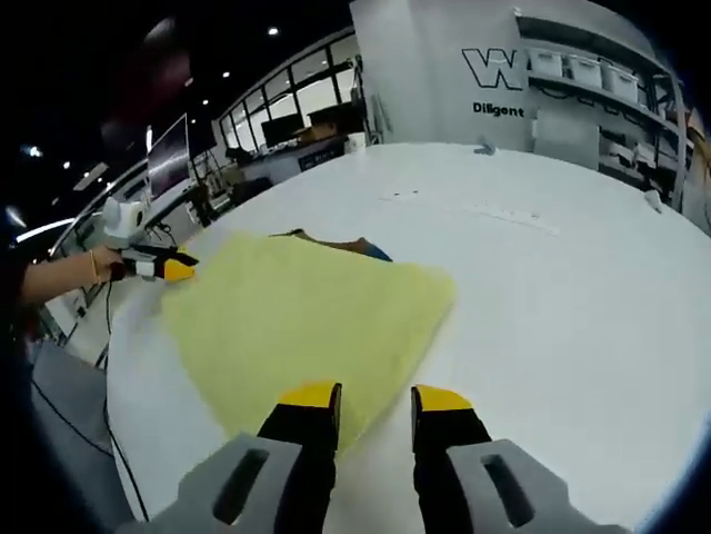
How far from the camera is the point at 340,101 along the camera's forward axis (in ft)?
9.702

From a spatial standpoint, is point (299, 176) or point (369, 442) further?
point (299, 176)

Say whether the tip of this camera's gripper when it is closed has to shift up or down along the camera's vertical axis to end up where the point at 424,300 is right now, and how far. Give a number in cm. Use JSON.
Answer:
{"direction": "up", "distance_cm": 3.7}

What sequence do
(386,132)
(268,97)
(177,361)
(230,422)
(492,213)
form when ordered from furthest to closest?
(268,97) → (386,132) → (492,213) → (177,361) → (230,422)

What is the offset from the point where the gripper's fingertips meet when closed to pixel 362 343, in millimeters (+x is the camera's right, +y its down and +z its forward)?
(-15, -8, 40)

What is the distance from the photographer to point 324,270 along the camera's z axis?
24.3 cm

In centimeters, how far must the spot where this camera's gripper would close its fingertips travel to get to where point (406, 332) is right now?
4.6

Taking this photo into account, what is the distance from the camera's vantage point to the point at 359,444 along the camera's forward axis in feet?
0.367

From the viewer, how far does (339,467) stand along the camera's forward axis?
101 millimetres

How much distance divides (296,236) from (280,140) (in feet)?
9.096

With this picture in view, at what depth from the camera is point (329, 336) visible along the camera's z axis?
0.178 metres

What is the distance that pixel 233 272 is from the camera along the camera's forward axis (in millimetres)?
287

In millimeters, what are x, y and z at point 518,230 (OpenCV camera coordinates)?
(191, -59, 250)

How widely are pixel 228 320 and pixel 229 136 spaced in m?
6.452

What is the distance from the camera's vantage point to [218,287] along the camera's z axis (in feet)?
0.880

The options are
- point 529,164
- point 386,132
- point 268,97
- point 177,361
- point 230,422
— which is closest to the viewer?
point 230,422

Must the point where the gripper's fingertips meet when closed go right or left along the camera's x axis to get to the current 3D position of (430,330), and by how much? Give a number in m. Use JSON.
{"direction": "right", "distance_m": 0.035}

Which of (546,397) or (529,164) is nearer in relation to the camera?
(546,397)

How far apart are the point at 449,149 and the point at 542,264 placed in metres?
0.646

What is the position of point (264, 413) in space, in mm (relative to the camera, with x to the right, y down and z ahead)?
(-72, 95, 134)

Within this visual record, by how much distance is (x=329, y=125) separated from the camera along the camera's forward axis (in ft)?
6.515

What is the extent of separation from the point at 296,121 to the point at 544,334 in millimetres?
3234

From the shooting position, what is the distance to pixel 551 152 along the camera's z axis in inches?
39.19

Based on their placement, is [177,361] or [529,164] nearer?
[177,361]

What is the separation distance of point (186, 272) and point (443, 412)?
1.237 feet

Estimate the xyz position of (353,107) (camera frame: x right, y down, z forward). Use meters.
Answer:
(-0.151, -1.875, 2.090)
